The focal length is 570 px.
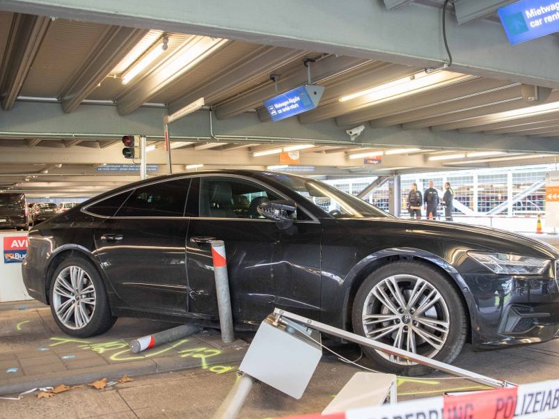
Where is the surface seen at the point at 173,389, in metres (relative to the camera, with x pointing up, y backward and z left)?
(-1.22, -3.86, 0.72)

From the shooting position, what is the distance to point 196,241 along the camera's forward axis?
4.80 meters

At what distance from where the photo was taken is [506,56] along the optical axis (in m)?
6.96

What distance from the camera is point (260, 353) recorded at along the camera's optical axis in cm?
338

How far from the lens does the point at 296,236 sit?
4445 mm

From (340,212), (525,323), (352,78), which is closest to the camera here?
(525,323)

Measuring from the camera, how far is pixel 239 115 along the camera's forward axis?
474 inches

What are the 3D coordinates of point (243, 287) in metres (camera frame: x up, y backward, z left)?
(-0.63, -4.58, 0.28)

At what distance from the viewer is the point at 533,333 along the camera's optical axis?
154 inches

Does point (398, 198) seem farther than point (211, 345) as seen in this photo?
Yes

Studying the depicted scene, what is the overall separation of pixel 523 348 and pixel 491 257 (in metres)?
1.38

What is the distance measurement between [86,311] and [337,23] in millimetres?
3725

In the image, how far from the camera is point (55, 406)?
142 inches

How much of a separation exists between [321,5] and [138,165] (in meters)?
14.7

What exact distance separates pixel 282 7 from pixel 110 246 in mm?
2753

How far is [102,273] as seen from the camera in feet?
17.2

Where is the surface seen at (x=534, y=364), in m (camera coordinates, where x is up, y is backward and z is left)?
(-1.20, -4.35, -1.99)

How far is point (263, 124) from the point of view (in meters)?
12.2

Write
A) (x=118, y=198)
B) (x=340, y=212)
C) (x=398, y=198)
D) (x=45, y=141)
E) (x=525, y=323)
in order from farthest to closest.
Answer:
(x=398, y=198) > (x=45, y=141) > (x=118, y=198) > (x=340, y=212) > (x=525, y=323)

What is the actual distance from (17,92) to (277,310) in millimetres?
6975

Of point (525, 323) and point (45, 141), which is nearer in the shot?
point (525, 323)

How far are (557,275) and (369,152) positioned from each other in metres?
17.2
